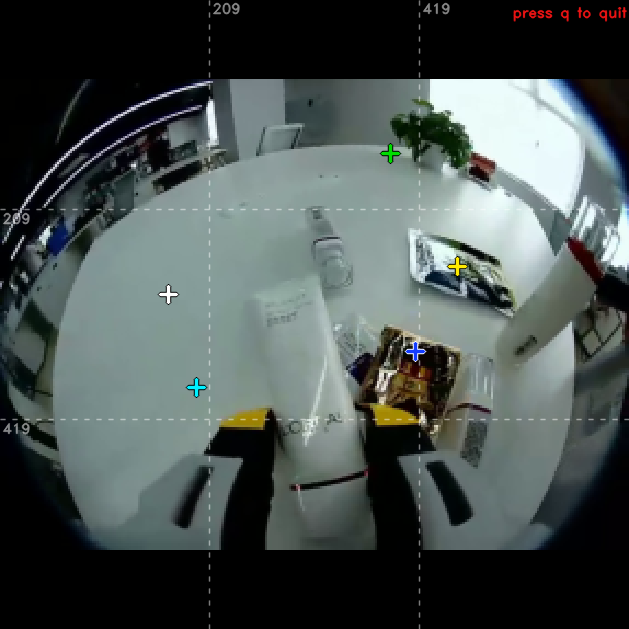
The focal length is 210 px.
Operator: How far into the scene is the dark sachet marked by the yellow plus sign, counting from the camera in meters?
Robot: 0.203
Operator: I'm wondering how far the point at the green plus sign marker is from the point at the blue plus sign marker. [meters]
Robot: 1.081
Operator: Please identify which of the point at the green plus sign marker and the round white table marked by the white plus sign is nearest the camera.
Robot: round white table marked by the white plus sign
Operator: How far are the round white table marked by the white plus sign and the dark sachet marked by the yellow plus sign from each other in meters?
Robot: 0.335
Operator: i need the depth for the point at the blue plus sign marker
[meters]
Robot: 0.129
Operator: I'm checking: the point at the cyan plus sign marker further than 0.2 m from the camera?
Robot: nope
